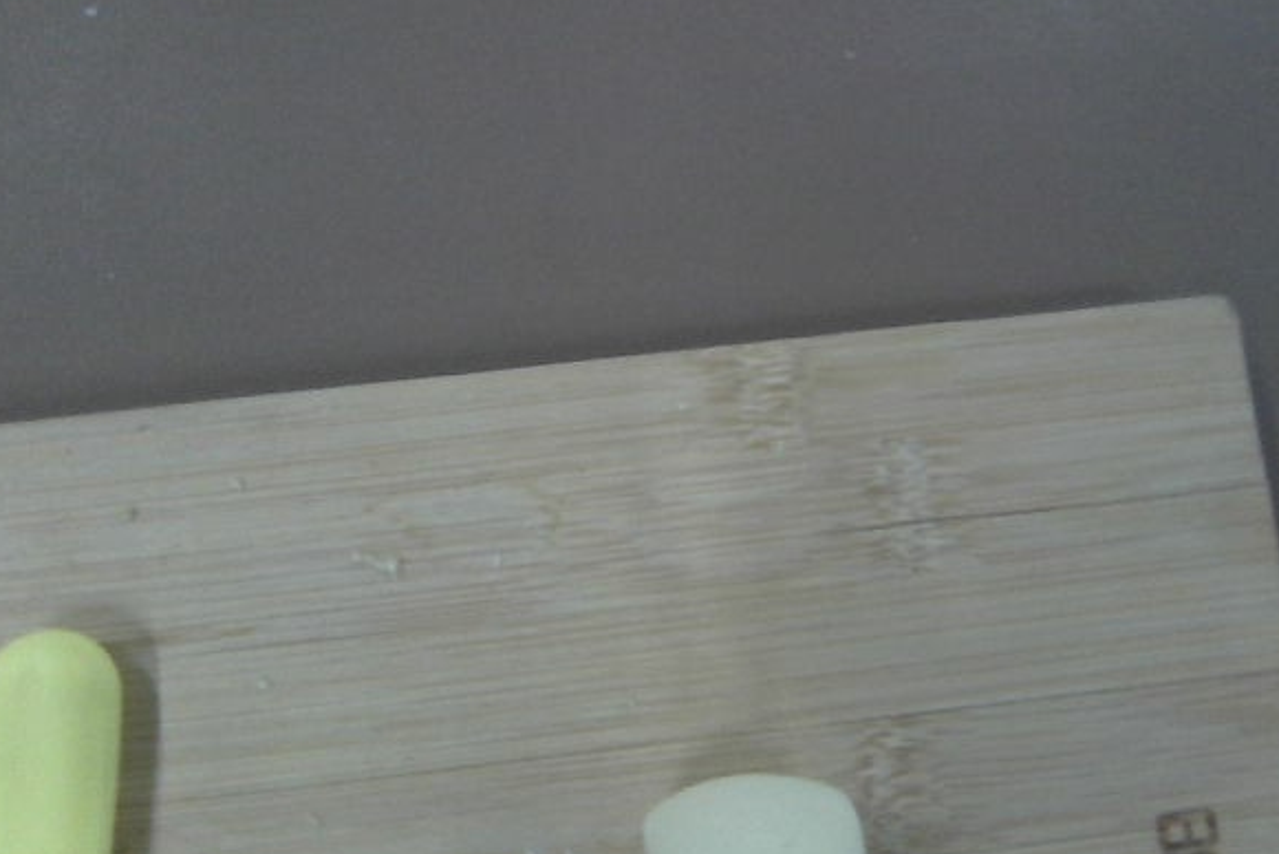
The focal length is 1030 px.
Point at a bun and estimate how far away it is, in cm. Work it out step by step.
Position in the image: (759, 852)
Opposite edges: (645, 846), (865, 846)
Apparent size = 865 - 645 = 220 px
Physical size ≈ 3.2 cm
Distance from the camera = focal length × physical size / apparent size = 1030 × 3.2 / 220 = 15.0 cm
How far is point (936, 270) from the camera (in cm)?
19.6
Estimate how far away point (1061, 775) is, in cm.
16.8
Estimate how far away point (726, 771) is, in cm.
16.8
